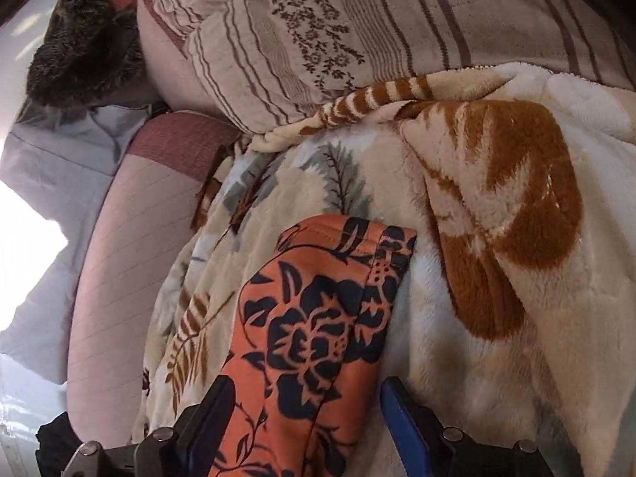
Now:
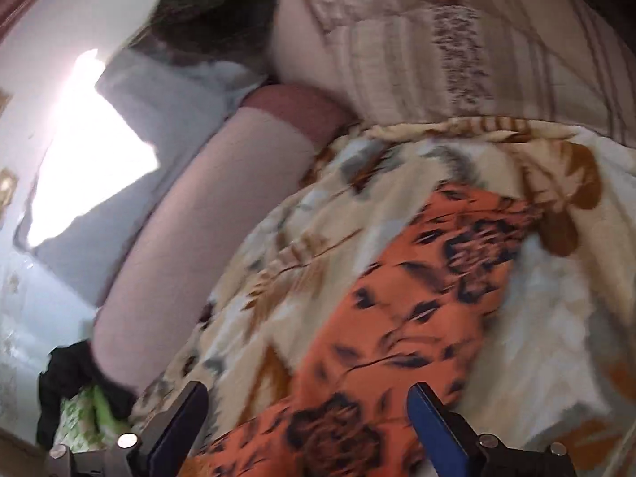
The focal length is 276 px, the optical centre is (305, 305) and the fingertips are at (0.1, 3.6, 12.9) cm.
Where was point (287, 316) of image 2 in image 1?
[192, 400]
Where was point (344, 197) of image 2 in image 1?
[224, 243]
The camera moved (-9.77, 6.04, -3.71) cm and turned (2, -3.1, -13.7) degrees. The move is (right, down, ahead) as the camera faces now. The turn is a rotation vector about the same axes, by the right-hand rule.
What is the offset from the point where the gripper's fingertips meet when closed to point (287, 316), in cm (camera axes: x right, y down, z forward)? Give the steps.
Match in image 1: (192, 400)
Lens distortion: too large to triangulate
Depth by eye ≈ 27.9 cm
Right of the camera = (x − centre x) × depth / focal length = (287 − 305) × 27.9 / 276 = -1.8 cm
Down from the camera = (y − centre y) × depth / focal length = (316 − 305) × 27.9 / 276 = 1.1 cm
Offset = (right, down, depth) − fingertips = (-1.8, 1.1, 27.9) − (0.1, 3.6, 12.9) = (-1.9, -2.5, 15.0) cm
Between the fingers? no
